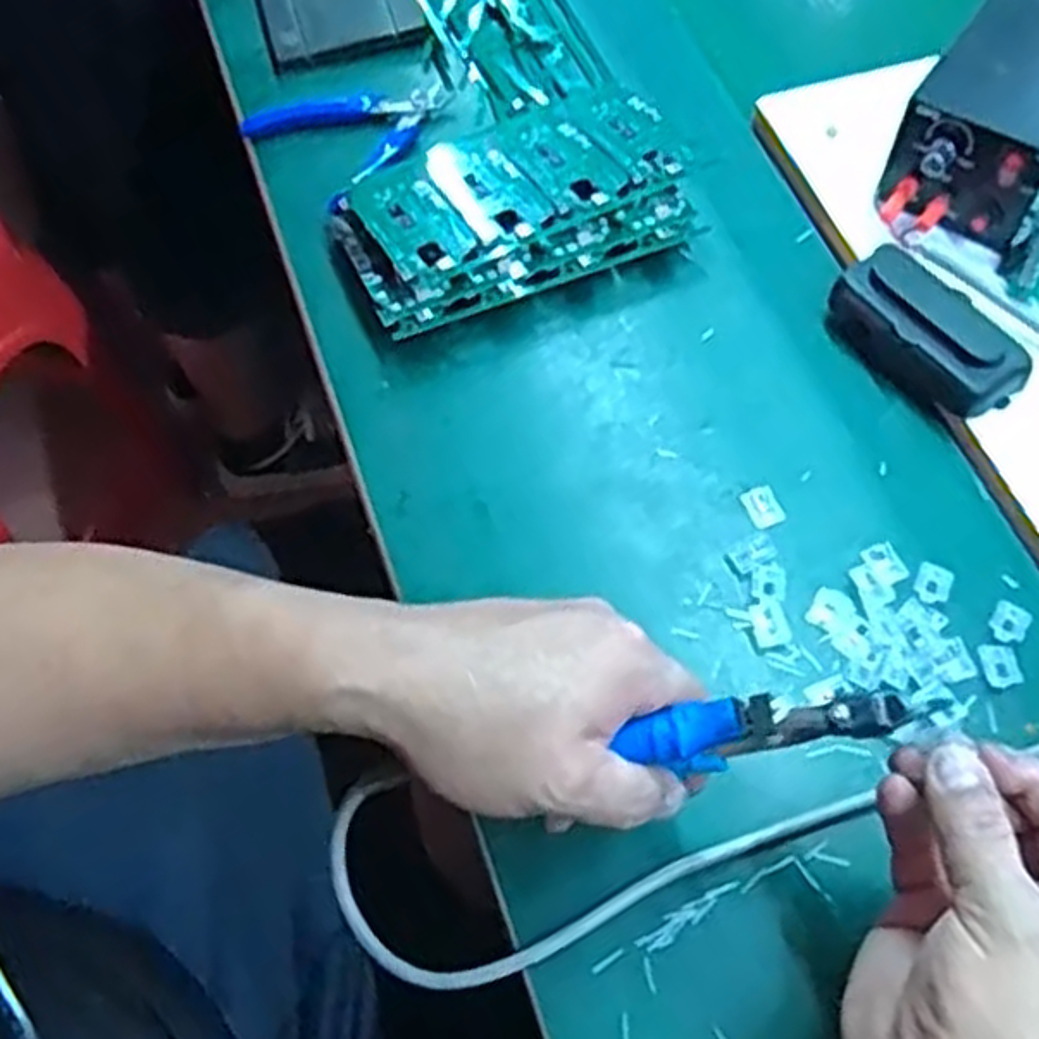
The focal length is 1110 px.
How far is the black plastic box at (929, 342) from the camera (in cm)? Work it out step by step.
Endpoints: (839, 275), (1011, 400)
True size ~ 11.3 cm
Size in pixels = sqrt((1011 - 839)**2 + (400 - 275)**2) = 213 px
Distance = focal length * true size / size in pixels = 1110 * 11.3 / 213 = 58.9 cm
